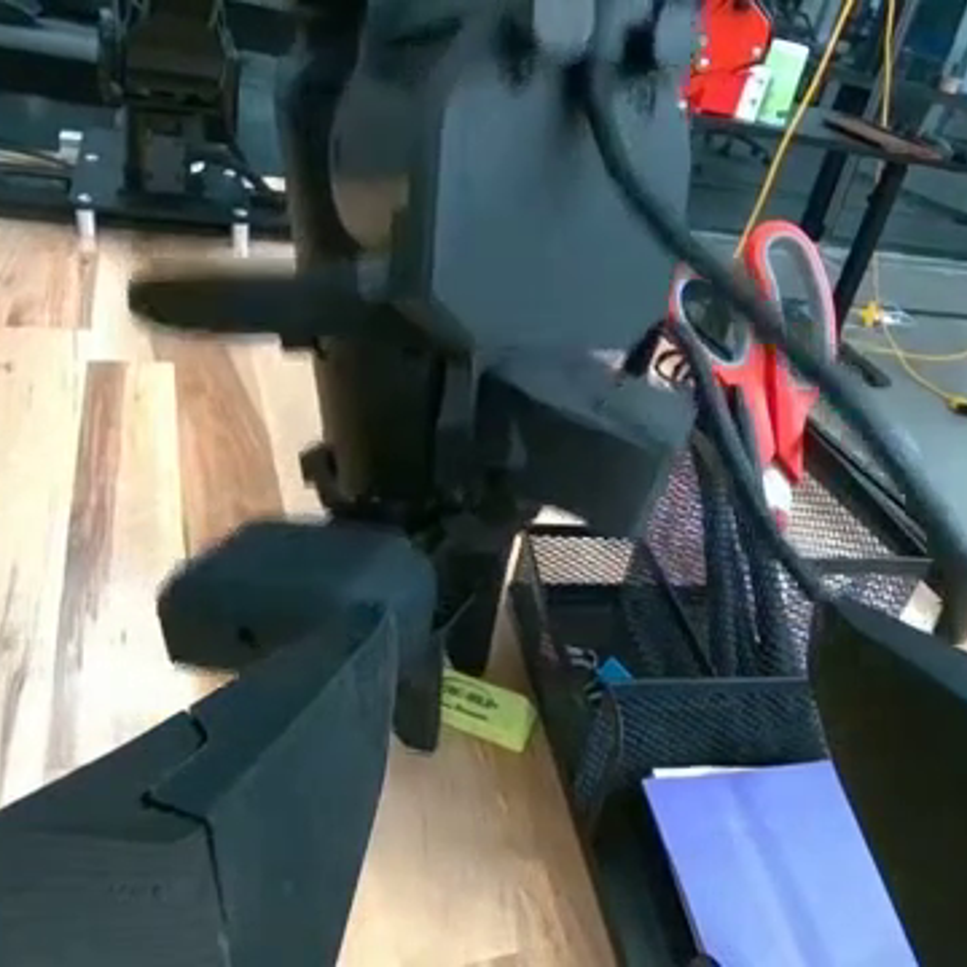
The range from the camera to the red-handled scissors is 30.7 cm.
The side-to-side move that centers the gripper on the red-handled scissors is 6.9 cm to the right.
